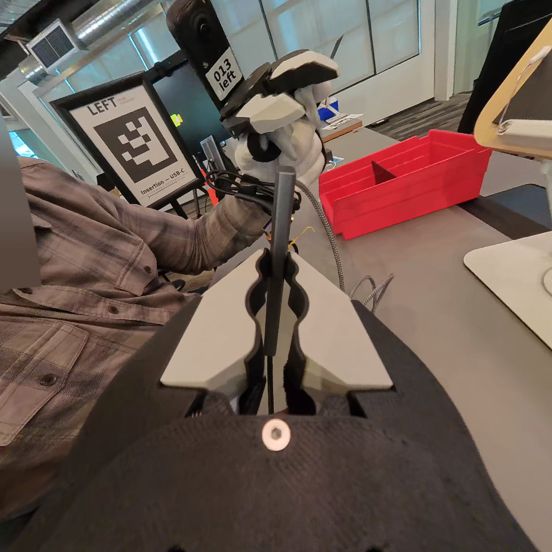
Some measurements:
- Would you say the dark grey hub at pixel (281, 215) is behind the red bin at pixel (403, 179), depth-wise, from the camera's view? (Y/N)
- N
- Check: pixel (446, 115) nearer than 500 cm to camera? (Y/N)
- Y
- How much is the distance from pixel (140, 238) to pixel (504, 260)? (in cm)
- ~58.9 cm
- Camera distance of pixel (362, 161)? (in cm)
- ~59.5 cm
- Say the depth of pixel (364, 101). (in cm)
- ~426.2 cm
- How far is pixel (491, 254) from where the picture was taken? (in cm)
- ~33.9 cm
